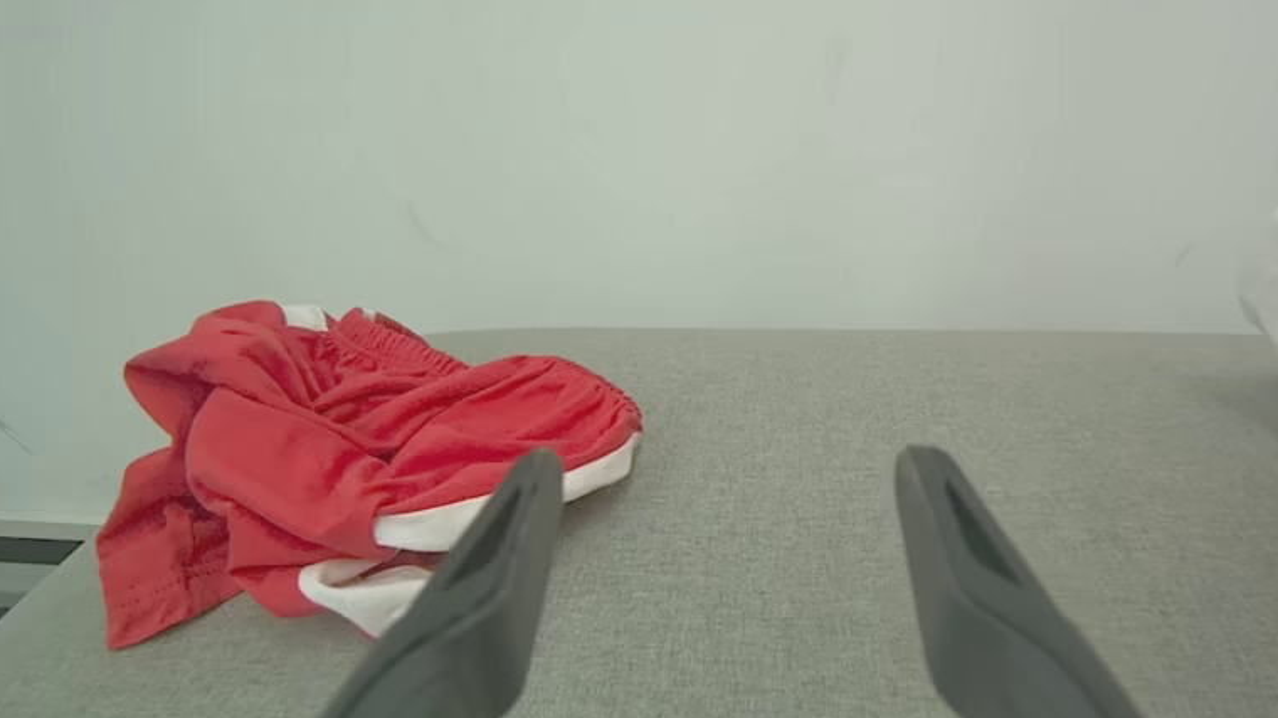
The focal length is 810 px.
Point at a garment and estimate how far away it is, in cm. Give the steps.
Location: (333, 463)
Edge pixels: (122, 478), (633, 451)
Size in the image = √((633 - 122)² + (478 - 451)²) = 512 px
True size ≈ 19.4 cm
Depth = focal length · true size / size in the image = 810 · 19.4 / 512 = 30.7 cm
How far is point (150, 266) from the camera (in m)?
0.677
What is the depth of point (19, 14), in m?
0.587
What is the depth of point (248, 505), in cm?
26.7
